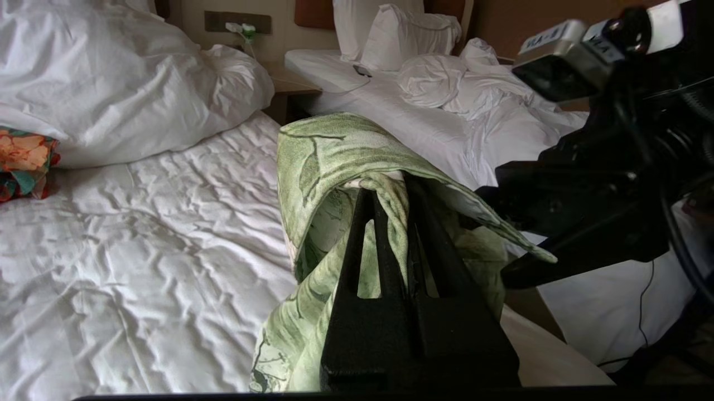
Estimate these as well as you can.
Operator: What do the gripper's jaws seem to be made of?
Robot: They seem to be made of black plastic.
Operator: Depth of the bed near x=112, y=233 from the viewer?
Robot: ~65.0 centimetres
Operator: Work out whether the bunched white duvet near x=112, y=72 or the point at x=527, y=332 is the more distant one.
Robot: the bunched white duvet near x=112, y=72
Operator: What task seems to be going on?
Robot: The robot seems to be picking up or handling clothing in a bedroom.
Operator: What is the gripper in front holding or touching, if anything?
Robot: It is holding a light green patterned cloth or garment.
Operator: How far is the bed near x=112, y=233 from the small orange floral garment near x=25, y=161?
Robot: ~21.1 centimetres
